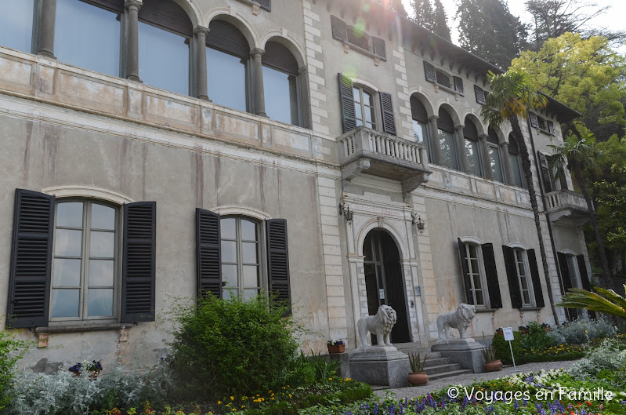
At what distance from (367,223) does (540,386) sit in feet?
22.4

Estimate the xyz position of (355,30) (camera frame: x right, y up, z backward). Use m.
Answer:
(1.27, 5.31, -15.23)

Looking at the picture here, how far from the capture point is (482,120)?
19062 millimetres

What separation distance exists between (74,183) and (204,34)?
4774mm

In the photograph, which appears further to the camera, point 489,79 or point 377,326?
point 489,79

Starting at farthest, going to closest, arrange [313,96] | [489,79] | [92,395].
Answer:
1. [489,79]
2. [313,96]
3. [92,395]

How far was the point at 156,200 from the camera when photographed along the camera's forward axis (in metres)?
9.73

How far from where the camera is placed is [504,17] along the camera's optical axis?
1443 inches

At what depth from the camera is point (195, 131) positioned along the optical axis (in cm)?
1079

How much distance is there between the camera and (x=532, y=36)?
36.2m

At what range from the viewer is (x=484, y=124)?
1880 centimetres

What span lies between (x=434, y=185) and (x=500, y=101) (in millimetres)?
4208

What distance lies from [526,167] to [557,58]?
554 inches

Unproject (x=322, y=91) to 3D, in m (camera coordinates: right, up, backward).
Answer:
(0.25, 3.10, -13.59)

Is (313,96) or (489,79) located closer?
(313,96)

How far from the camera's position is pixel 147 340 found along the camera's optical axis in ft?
29.4

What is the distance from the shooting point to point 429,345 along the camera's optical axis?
1352 cm

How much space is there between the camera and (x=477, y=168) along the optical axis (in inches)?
738

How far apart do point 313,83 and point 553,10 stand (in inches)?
1152

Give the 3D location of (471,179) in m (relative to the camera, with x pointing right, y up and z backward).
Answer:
(5.43, 0.97, -17.42)

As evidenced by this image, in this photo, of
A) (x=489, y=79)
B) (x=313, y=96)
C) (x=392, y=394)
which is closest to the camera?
(x=392, y=394)

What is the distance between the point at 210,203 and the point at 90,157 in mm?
2461

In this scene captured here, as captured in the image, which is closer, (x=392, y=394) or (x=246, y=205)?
(x=392, y=394)
